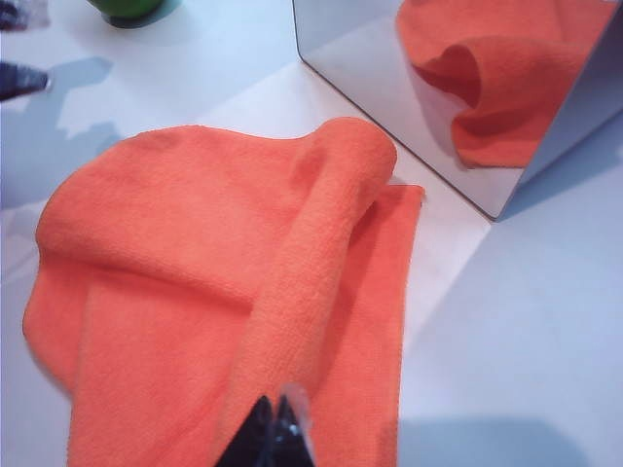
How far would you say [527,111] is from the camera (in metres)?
0.193

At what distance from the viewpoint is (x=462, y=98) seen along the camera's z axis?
21.6cm

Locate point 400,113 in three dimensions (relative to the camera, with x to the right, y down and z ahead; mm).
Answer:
(51, -73, 272)

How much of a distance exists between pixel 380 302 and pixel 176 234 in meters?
0.125

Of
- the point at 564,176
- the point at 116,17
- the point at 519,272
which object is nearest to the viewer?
the point at 519,272

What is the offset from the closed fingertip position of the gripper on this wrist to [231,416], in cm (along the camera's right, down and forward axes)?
(-2.7, 4.0, 8.9)

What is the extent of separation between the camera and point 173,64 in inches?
14.10

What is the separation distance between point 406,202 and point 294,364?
0.126m

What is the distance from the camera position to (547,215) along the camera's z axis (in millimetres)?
259

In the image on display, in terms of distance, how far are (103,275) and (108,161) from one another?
0.075 m

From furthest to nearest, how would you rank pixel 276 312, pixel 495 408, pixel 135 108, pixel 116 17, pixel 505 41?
pixel 116 17
pixel 135 108
pixel 495 408
pixel 276 312
pixel 505 41

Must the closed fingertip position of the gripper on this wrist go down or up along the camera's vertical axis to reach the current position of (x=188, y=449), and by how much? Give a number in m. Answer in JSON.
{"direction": "down", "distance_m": 0.067}

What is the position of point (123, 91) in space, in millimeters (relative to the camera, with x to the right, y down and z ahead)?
(-153, -111, 351)

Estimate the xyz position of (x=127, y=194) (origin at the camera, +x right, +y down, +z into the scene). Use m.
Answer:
(-0.117, -0.023, 0.274)

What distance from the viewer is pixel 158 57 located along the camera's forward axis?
1.195 feet

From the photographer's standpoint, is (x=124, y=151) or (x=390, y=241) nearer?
(x=390, y=241)

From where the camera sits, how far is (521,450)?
0.207m

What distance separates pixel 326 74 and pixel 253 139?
73 mm

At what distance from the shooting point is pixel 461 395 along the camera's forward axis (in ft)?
0.725

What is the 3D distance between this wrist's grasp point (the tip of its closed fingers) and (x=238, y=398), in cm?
9.9

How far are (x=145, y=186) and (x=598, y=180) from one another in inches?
10.89

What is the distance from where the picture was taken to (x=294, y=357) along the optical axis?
0.626ft

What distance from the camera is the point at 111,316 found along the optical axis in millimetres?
243

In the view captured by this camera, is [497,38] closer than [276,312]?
Yes

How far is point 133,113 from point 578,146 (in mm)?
311

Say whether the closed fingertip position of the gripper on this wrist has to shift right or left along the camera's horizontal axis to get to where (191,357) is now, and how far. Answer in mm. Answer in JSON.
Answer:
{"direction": "left", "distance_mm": 57}

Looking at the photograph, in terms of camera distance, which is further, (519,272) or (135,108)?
(135,108)
